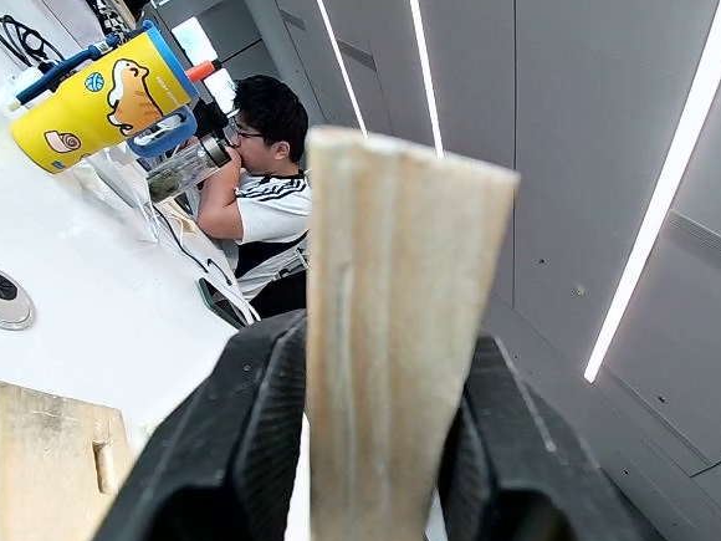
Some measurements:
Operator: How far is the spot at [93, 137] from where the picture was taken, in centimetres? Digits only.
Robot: 46
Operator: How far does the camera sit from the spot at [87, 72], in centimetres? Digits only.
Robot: 44
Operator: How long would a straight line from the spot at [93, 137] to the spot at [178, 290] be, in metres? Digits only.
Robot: 0.24
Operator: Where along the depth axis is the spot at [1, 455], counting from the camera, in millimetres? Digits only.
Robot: 182
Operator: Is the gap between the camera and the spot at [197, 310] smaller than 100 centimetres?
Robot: yes
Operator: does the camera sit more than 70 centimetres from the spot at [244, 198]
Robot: yes
